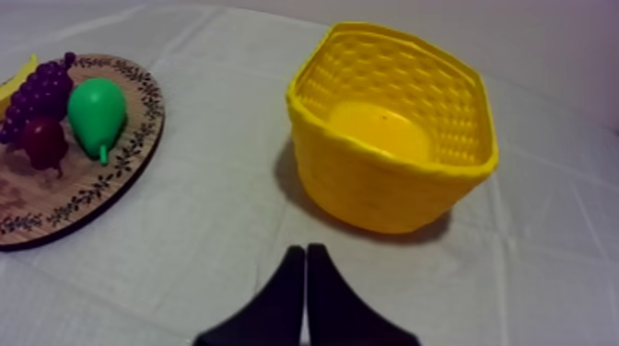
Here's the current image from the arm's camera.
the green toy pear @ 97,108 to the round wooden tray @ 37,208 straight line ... 11.3 cm
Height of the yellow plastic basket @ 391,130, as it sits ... 10.9 cm
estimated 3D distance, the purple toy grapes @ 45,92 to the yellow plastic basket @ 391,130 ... 40.9 cm
